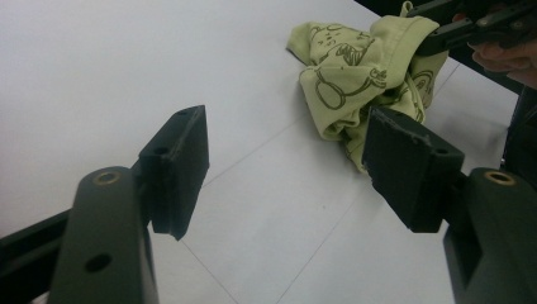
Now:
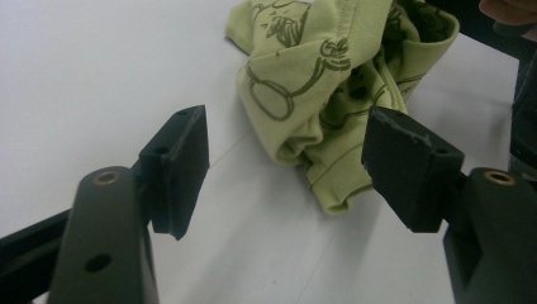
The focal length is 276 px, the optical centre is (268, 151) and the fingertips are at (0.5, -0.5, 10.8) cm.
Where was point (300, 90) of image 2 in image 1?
[352, 93]
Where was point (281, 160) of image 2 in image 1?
[327, 136]
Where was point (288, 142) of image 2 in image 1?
[333, 124]
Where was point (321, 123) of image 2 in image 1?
[360, 114]
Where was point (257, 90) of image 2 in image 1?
[321, 87]
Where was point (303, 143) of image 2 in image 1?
[343, 124]
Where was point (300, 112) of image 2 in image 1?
[348, 106]
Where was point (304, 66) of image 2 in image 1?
[358, 79]
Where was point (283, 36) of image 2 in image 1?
[348, 58]
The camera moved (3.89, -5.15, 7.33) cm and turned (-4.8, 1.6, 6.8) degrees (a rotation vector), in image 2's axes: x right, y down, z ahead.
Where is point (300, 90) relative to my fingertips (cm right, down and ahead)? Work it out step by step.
In image 1: (352, 93)
Lens distortion: small
Without the rotation = (352, 93) rotated by (4.8, -1.6, -6.8) degrees = (337, 60)
Shift in x = 337 - 300 = 37 px
Pixels from centre = 337 - 268 = 69 px
Depth = (focal length · move right - pixels from centre · move ahead) / shift = (276 · 3.89 - 69 · 7.33) / 37 = (1073.64 - 505.77) / 37 = 567.87 / 37 = 15.3 cm
Right of the camera = (x - centre x) · depth / focal length = (300 - 268) · 15.3 / 276 = 1.8 cm
Down from the camera = (y - centre y) · depth / focal length = (90 - 151) · 15.3 / 276 = -3.4 cm
From the fingertips = (right, down, depth) - fingertips = (1.8, -3.4, 15.3) - (0.5, -0.5, 10.8) = (1.3, -2.9, 4.5) cm
Between the fingers? no
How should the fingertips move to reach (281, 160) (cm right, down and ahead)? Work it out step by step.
In image 1: (327, 136)
Lens distortion: small
Without the rotation = (327, 136) rotated by (4.8, -1.6, -6.8) degrees = (316, 106)
Shift in y = 106 - 160 = -54 px
Pixels from centre = 106 - 151 = -45 px
Depth = (focal length · move down - pixels from centre · move ahead) / shift = (276 · (-5.15) - (-45) · 7.33) / (-54) = (-1421.4 - (-329.85)) / (-54) = -1091.55 / (-54) = 20.2 cm
Right of the camera = (x - centre x) · depth / focal length = (281 - 268) · 20.2 / 276 = 1.0 cm
Down from the camera = (y - centre y) · depth / focal length = (160 - 151) · 20.2 / 276 = 0.7 cm
From the fingertips = (right, down, depth) - fingertips = (1.0, 0.7, 20.2) - (0.5, -0.5, 10.8) = (0.5, 1.2, 9.4) cm
Between the fingers? no
